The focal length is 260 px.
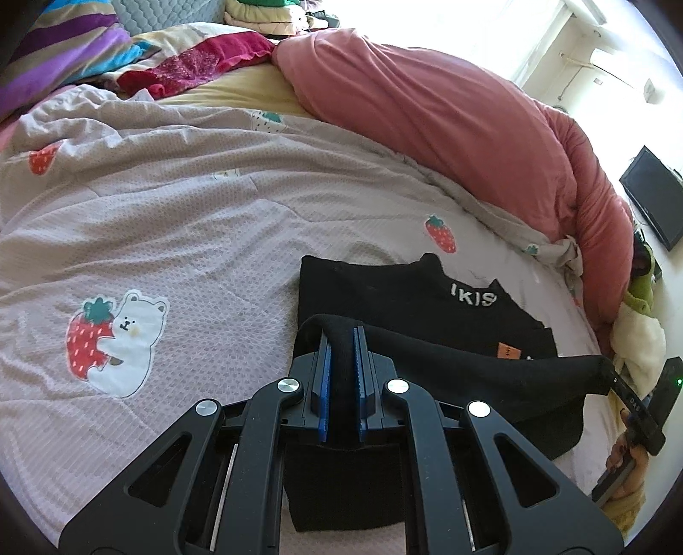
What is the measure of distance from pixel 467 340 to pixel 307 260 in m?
0.19

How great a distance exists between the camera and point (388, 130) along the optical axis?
1.358 feet

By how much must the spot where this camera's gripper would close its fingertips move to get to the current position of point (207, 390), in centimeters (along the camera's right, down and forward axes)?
(-8.9, 4.4, 1.6)

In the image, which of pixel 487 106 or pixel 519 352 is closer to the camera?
pixel 519 352

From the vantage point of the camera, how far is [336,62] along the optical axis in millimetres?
380

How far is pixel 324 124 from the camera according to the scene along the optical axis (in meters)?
0.40

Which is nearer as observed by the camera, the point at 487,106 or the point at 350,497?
the point at 350,497

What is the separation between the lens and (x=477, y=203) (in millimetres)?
434

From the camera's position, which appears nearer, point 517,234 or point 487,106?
point 487,106

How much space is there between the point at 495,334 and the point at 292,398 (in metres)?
0.29

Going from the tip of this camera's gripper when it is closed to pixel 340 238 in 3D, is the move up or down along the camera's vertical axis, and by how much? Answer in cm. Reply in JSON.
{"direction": "up", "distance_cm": 7.1}

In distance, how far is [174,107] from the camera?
272 mm

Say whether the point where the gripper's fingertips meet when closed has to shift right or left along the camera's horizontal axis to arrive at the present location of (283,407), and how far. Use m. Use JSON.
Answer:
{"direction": "left", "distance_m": 0.017}

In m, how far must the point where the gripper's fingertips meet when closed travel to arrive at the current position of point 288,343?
0.07

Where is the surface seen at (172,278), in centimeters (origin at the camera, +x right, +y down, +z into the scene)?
(-14.1, 0.5, 18.7)

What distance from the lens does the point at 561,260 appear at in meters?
0.49

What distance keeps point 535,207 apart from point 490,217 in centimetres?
12.8

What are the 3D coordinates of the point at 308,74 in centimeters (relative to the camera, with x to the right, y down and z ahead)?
(-6.2, -37.8, 39.7)

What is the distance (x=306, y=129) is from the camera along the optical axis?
38.1 centimetres

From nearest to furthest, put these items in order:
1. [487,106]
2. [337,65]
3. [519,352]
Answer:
[519,352]
[487,106]
[337,65]

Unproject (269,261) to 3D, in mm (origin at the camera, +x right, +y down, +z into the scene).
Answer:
(-64, -10, 229)

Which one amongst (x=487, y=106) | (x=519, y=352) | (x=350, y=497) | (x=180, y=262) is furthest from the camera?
(x=487, y=106)

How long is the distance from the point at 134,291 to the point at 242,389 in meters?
0.12

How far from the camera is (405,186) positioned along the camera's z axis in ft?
1.30

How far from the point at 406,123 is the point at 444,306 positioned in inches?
12.55

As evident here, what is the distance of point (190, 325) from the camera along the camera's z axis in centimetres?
17.1

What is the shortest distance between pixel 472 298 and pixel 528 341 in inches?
4.63
